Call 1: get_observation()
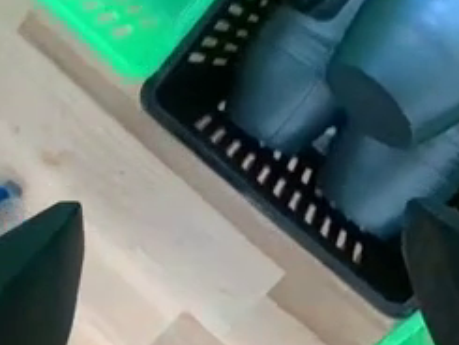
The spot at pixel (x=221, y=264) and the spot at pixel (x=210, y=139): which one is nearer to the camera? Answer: The spot at pixel (x=210, y=139).
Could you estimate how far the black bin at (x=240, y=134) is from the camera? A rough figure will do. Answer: 8 inches.
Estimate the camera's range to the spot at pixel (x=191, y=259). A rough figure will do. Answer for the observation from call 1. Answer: 11 inches.
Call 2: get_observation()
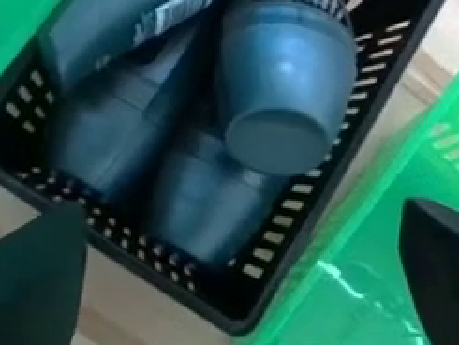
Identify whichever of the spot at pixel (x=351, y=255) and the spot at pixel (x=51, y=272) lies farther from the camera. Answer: The spot at pixel (x=351, y=255).
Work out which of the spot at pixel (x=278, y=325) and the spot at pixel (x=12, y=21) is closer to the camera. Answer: The spot at pixel (x=278, y=325).
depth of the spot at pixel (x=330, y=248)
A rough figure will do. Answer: 8 inches.
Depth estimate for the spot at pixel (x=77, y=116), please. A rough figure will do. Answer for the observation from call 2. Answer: 8 inches.
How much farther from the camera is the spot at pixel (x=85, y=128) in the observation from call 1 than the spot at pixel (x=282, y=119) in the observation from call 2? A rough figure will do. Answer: 4 inches.
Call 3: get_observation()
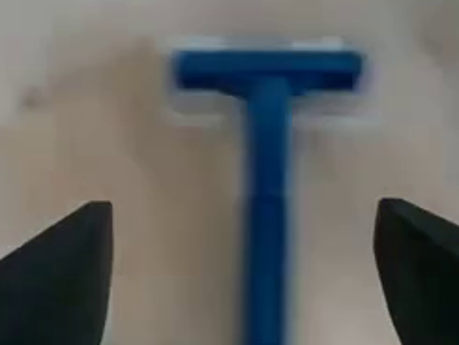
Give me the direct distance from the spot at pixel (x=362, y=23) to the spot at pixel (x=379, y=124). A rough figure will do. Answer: 1 inch.
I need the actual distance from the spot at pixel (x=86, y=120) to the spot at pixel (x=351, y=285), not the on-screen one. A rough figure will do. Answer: 3 inches.
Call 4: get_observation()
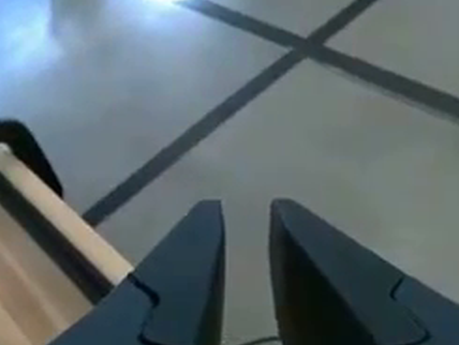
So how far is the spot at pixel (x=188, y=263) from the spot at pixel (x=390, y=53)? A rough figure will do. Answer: 82 inches.
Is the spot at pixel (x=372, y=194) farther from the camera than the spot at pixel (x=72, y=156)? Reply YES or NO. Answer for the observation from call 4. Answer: NO.
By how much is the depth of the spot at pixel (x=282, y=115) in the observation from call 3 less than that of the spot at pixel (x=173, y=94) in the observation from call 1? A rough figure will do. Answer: 3 inches.
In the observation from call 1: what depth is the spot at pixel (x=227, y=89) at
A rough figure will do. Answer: 9 inches.
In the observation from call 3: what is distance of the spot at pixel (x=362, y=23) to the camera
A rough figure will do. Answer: 5 inches.
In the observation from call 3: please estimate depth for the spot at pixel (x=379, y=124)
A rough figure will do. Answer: 5 inches.
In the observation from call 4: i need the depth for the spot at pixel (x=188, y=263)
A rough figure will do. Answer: 3 inches.
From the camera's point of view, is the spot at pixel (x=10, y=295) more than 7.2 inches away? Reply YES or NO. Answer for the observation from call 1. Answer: NO.
